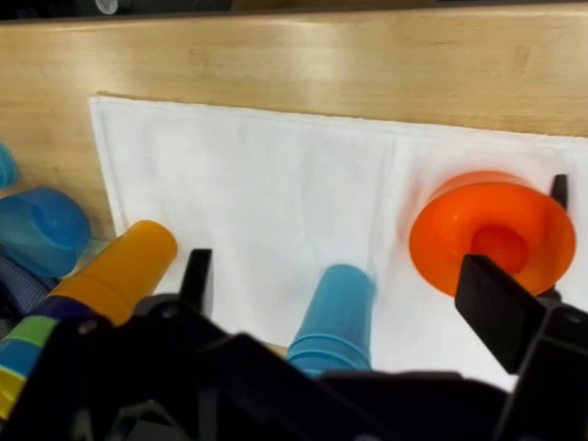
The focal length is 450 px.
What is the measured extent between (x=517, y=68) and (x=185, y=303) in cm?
33.6

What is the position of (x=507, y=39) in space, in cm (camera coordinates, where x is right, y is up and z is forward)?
(15.5, 13.3, 34.4)

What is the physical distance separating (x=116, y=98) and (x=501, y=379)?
50.7 cm

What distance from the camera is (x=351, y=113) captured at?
0.40 m

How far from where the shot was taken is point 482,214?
40.8 cm

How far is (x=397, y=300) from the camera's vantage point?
1.609ft

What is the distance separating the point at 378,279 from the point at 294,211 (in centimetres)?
11.5

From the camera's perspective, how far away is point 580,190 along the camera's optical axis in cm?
38.7

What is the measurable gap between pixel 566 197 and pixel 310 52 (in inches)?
9.57

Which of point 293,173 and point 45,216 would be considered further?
point 45,216

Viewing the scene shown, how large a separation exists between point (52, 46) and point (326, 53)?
27.2 centimetres

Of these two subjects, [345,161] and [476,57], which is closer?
[476,57]

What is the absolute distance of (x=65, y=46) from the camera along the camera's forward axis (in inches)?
16.64

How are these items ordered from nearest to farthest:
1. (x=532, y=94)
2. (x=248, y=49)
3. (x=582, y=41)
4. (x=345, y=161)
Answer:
(x=582, y=41)
(x=532, y=94)
(x=248, y=49)
(x=345, y=161)

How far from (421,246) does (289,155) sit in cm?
14.7

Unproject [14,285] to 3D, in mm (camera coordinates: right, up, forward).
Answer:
(-401, -94, 614)

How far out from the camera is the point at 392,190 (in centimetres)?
42.6

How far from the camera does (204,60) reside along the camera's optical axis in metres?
0.40

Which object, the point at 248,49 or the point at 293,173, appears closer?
the point at 248,49

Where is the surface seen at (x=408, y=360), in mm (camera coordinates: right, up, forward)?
(130, -161, 529)

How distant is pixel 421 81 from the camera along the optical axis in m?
0.37

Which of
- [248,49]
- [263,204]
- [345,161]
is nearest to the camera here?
[248,49]

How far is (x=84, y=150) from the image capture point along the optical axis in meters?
0.48
